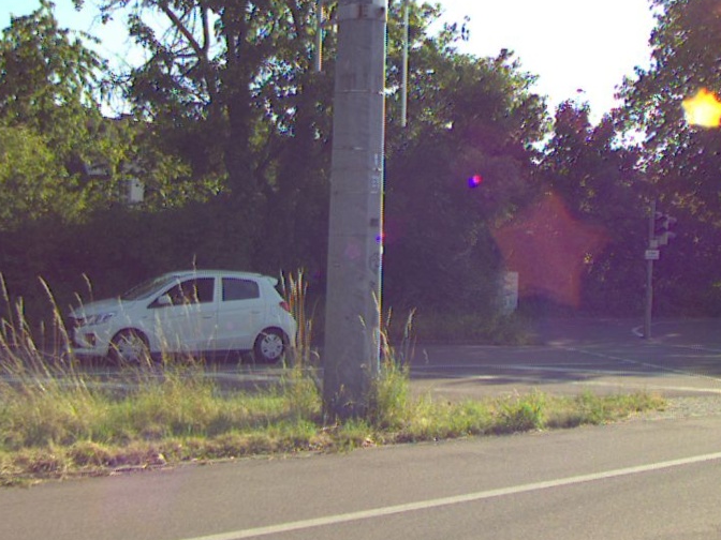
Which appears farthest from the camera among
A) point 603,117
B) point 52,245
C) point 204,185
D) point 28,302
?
point 603,117

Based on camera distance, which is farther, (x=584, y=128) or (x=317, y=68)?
(x=584, y=128)

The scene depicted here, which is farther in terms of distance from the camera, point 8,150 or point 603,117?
point 603,117

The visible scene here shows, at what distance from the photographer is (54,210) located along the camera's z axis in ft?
77.9

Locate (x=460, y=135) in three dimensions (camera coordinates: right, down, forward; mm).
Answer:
(2637, -3461, 28843)

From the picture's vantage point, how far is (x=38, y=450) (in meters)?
6.73

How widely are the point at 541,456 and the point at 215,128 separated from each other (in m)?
15.5

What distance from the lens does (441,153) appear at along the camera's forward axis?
950 inches

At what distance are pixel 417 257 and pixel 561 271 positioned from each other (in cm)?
932

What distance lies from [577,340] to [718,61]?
50.6 ft

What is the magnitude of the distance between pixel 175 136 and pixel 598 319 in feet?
47.3

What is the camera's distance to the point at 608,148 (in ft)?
125

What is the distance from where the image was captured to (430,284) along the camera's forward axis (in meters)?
25.7

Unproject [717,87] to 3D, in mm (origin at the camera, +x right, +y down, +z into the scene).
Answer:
(11734, -5832, 36564)

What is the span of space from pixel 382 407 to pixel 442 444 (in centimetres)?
74

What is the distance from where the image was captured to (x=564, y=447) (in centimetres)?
879

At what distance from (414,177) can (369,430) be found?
16.0 meters

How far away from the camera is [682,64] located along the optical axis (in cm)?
3682

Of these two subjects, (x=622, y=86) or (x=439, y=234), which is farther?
(x=622, y=86)

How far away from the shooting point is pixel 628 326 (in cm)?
2890

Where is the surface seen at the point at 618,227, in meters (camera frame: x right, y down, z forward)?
(8.03, -1.27, 34.30)

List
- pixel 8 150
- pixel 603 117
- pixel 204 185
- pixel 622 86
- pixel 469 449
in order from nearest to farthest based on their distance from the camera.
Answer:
pixel 469 449 < pixel 8 150 < pixel 204 185 < pixel 603 117 < pixel 622 86

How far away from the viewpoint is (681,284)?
35.5 meters
